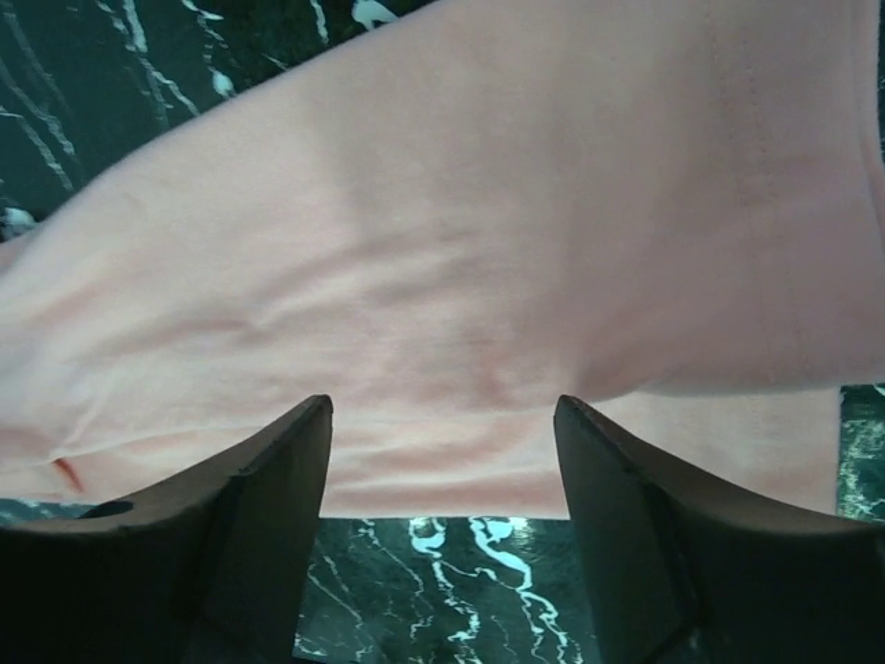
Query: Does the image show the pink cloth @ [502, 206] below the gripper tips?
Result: No.
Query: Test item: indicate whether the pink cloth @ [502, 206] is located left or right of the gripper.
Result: My answer: right.
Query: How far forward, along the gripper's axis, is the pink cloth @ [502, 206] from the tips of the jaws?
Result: About 5.4 cm along the axis.
